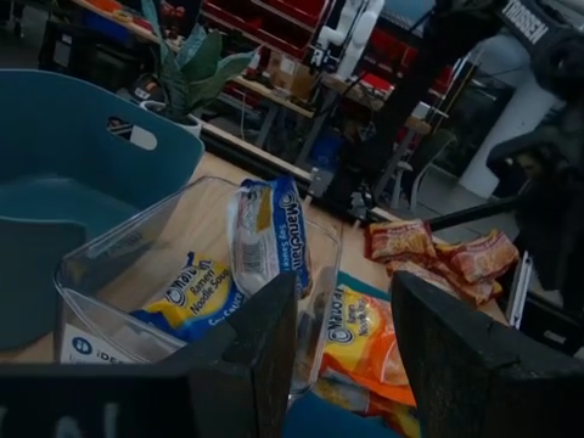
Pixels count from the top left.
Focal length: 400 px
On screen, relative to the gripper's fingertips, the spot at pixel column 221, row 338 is lower.
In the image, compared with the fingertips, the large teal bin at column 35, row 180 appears higher.
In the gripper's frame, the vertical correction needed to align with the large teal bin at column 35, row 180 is 0.05 m down.
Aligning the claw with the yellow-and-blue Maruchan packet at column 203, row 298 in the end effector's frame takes 0.10 m left and 0.11 m down.
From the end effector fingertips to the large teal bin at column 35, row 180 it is 0.45 m.
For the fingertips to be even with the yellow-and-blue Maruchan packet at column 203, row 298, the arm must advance 0.19 m.
